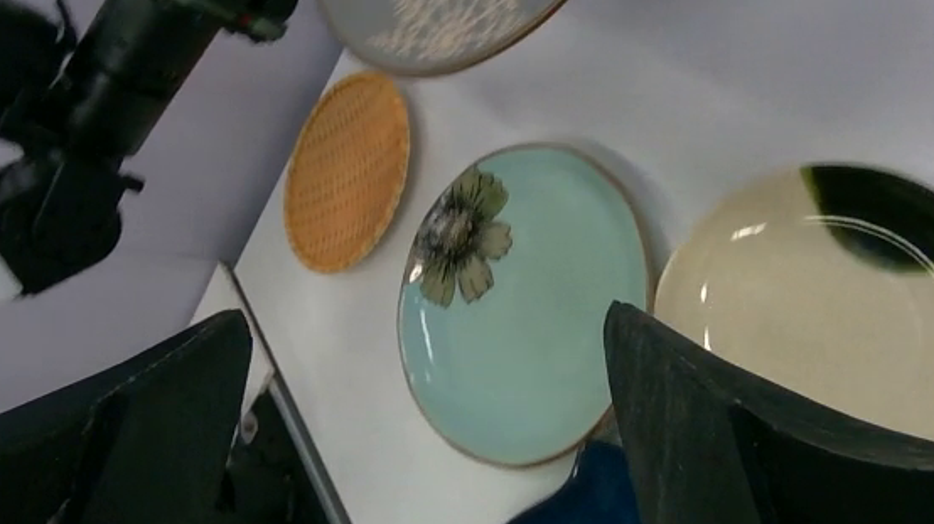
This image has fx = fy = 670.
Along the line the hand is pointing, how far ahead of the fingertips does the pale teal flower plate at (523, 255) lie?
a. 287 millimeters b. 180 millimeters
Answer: b.
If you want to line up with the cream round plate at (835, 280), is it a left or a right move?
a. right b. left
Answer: a.
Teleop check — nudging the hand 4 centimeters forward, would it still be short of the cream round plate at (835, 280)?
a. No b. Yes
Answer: b.
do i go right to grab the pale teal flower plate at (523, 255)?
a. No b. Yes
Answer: b.
